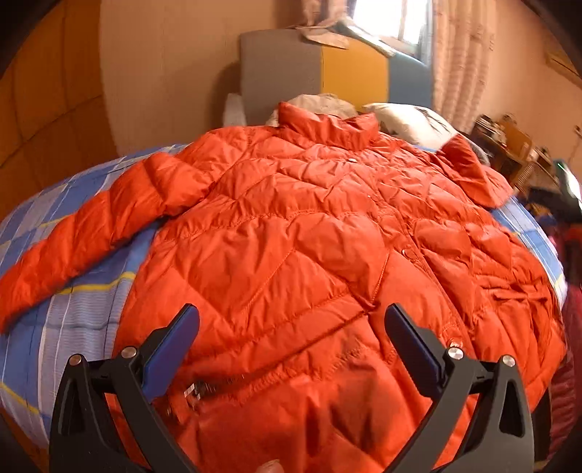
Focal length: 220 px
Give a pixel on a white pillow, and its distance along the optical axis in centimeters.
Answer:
(411, 124), 68 centimeters
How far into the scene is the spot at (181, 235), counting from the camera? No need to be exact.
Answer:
19 centimeters
